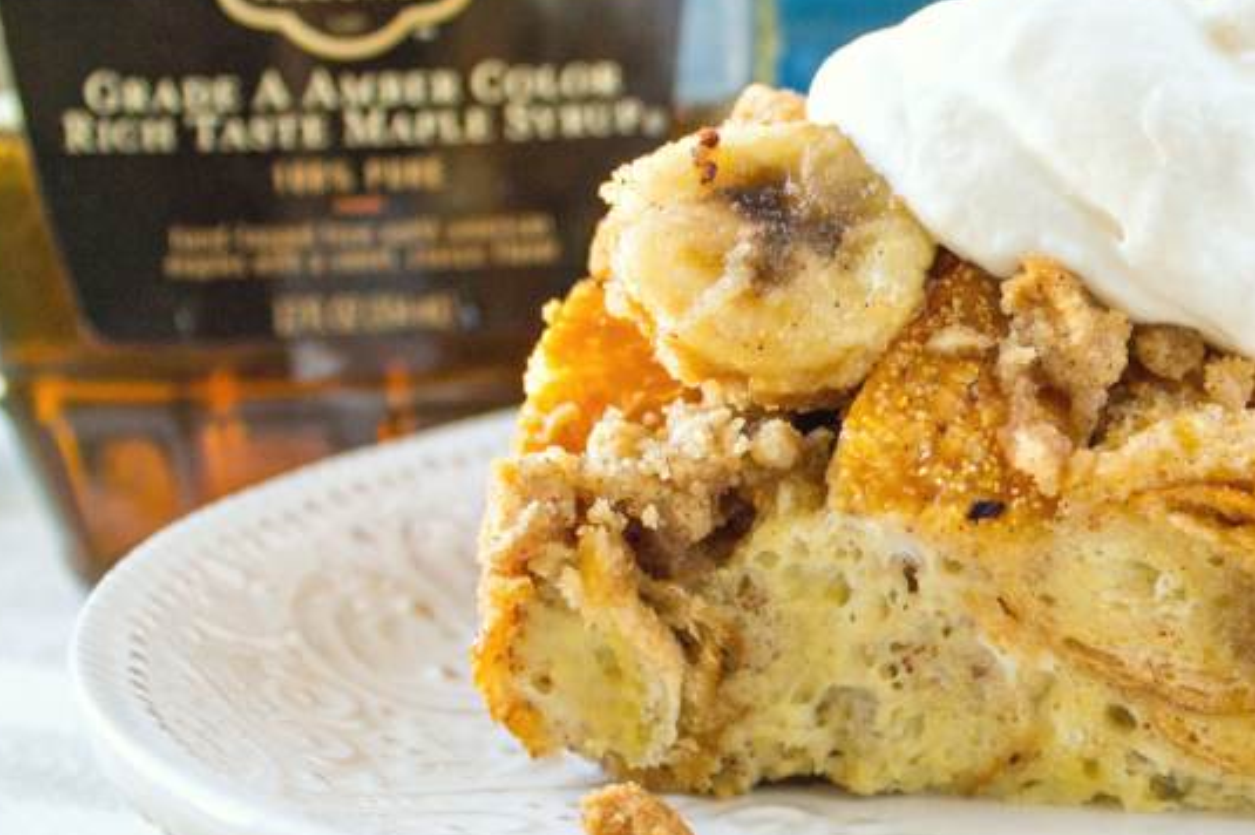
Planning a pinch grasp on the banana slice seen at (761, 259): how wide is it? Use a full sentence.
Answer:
In reality, the banana slice seen at (761, 259) is 3.3 cm wide.
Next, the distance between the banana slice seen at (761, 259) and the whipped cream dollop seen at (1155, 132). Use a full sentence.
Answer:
The actual distance between the banana slice seen at (761, 259) and the whipped cream dollop seen at (1155, 132) is close to 4.2 cm.
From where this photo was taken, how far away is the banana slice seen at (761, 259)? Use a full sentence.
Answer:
The banana slice seen at (761, 259) is at a depth of 39.3 cm.
